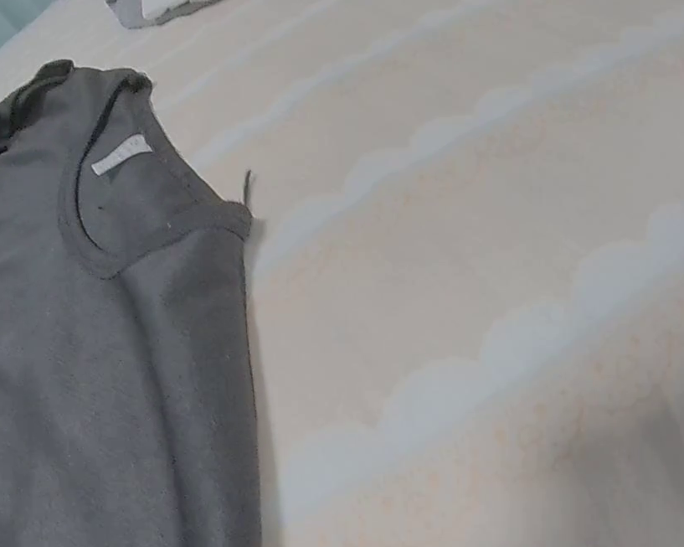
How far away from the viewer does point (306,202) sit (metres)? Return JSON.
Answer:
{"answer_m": 0.159}
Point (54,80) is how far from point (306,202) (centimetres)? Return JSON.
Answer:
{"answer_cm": 30.7}
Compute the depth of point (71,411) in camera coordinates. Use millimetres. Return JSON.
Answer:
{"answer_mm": 123}
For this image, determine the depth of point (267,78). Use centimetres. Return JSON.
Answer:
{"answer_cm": 22.8}
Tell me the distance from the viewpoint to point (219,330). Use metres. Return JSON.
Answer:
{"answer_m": 0.127}
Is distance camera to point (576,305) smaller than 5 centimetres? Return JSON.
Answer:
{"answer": false}
